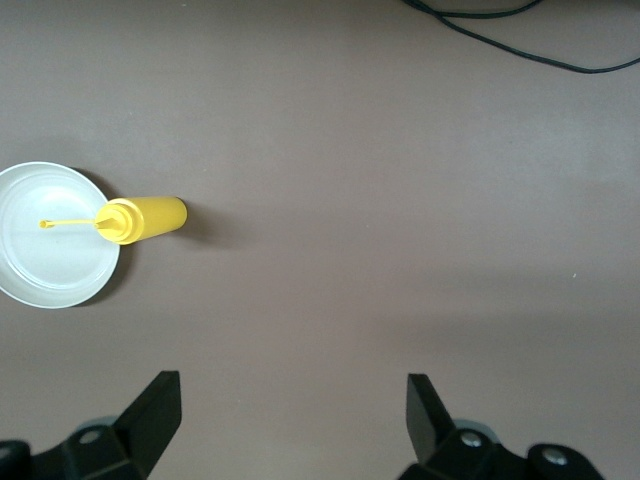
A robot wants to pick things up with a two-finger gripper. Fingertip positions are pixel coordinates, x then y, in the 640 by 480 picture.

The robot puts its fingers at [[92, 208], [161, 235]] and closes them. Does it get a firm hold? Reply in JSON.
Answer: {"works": true}

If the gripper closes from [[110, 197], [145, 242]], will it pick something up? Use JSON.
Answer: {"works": true}

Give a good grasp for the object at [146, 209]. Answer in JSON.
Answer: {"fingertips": [[122, 188], [133, 252]]}

